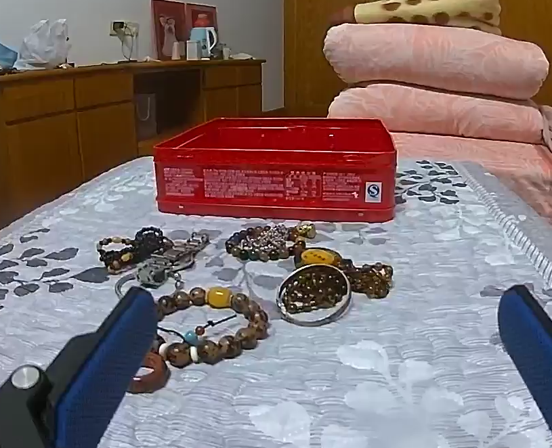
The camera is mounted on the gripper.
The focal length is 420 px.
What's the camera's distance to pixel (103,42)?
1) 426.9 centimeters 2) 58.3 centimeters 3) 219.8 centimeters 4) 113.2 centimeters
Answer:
3
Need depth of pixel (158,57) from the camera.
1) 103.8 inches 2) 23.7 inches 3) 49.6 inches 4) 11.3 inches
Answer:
1
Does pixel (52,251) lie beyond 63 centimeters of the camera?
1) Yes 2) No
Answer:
2
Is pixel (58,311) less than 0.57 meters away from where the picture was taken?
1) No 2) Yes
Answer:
2
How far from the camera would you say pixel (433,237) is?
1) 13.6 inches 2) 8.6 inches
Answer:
1
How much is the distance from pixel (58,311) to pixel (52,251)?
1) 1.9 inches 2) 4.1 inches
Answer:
2
